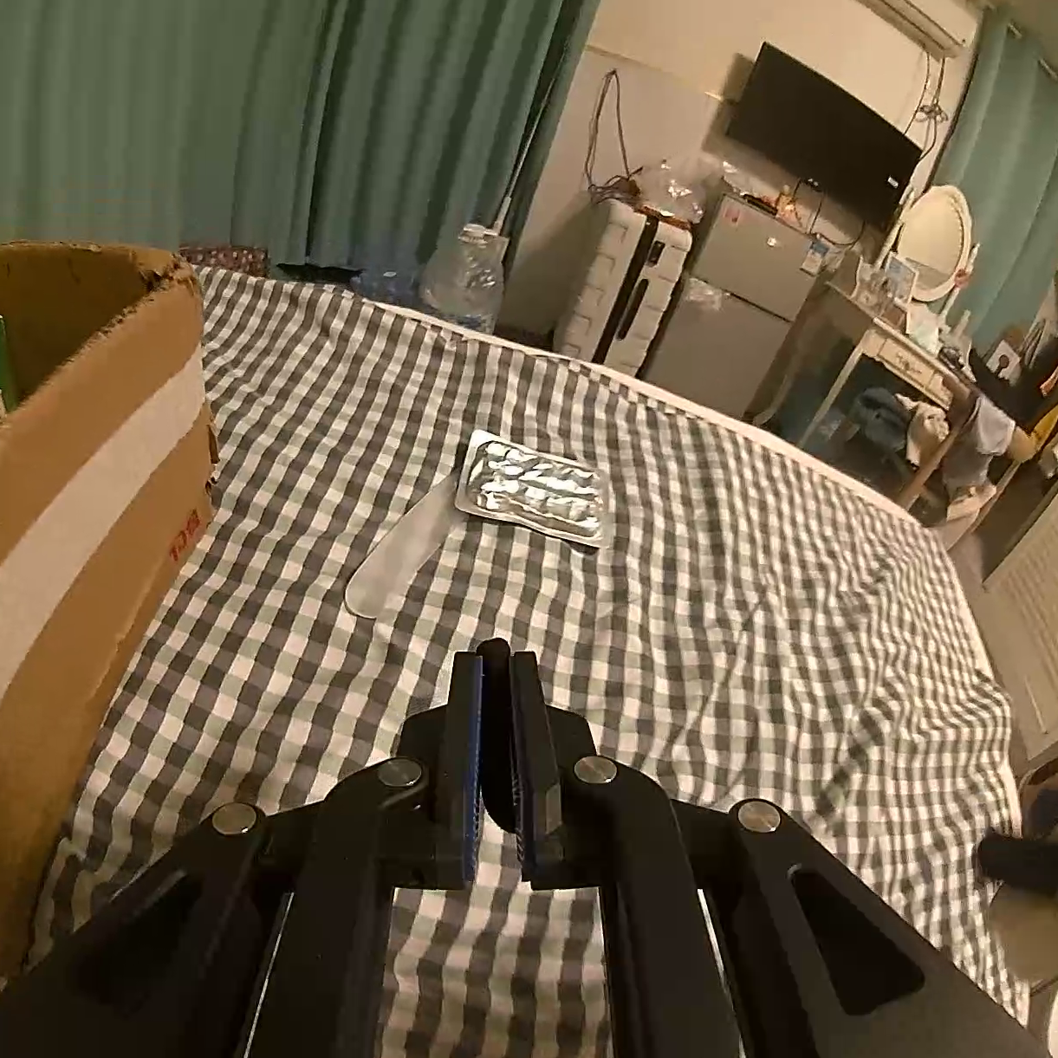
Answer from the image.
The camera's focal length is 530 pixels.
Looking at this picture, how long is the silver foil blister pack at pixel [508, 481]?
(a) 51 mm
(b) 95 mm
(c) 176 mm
b
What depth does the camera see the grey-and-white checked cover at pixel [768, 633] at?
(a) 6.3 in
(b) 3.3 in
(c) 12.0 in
c
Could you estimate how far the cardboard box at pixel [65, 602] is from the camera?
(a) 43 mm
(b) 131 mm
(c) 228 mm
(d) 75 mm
b
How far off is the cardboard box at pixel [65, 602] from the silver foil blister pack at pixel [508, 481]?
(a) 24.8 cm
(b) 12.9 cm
a
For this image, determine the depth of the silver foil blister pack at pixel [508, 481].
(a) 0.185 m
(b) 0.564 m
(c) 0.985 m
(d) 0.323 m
d
